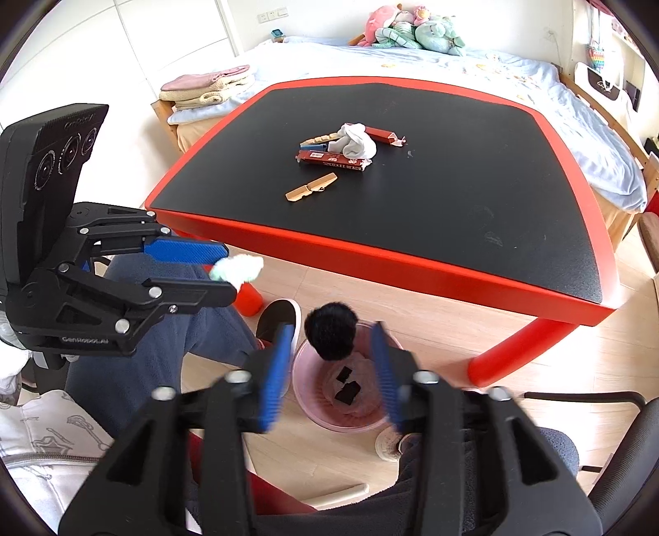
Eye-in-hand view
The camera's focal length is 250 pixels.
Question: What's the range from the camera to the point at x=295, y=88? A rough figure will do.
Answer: Estimated at 52 centimeters.

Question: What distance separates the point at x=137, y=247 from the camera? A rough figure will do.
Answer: 14 centimeters, roughly.

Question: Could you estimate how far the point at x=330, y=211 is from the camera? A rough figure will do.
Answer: 26 centimeters or so.

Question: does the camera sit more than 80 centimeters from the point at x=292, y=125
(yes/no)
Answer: no

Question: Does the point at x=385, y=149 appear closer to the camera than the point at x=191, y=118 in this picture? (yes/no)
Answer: yes

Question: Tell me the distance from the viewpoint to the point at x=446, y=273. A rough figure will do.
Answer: The camera is 20 centimeters from the point at x=446, y=273.

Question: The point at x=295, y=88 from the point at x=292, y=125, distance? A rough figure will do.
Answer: Around 24 centimeters, point to point.

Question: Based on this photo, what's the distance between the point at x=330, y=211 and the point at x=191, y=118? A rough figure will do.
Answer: About 94 centimeters.

